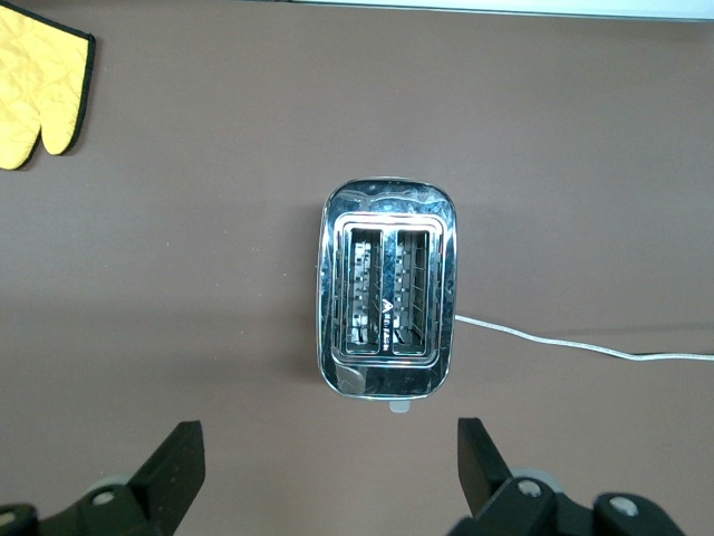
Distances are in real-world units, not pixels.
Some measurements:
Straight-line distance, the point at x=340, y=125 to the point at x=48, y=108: 17 inches.
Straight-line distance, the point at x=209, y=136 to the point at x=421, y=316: 16 inches.
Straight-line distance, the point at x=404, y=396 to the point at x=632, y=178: 20 inches.
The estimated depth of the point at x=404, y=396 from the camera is 19 inches.
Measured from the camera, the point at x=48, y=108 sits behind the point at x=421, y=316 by 4 inches.
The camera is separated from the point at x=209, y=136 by 26 inches.
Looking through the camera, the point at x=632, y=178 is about 26 inches away.
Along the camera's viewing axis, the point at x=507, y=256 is 26 inches out.
